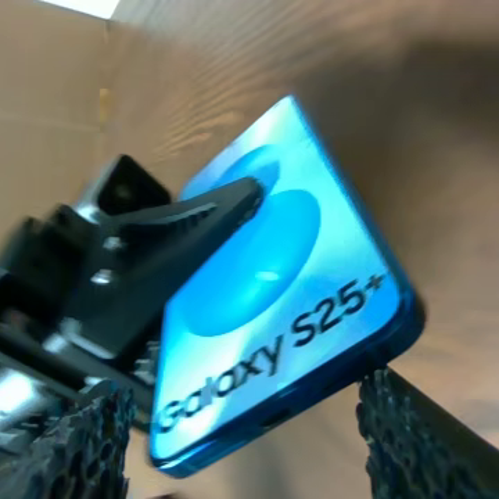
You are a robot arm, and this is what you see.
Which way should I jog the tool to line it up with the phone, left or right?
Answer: right
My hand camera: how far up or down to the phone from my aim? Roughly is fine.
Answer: up: 10 mm
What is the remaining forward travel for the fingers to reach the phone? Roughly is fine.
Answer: 24 mm
